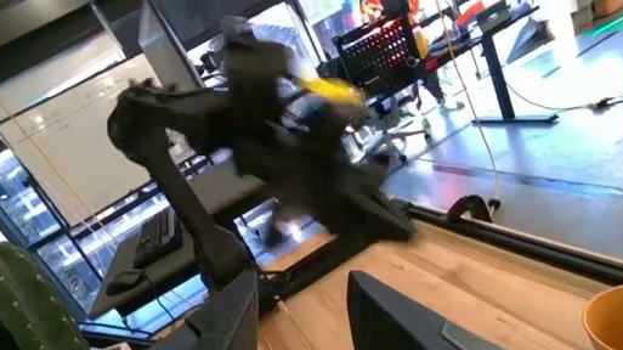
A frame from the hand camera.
Report the horizontal and vertical correction that brings the gripper in line with the cup at (617, 311). 26.7 centimeters to the right, 12.4 centimeters down
How much approach distance remains between the fingertips and the cup at (617, 311)? 17.1 centimeters
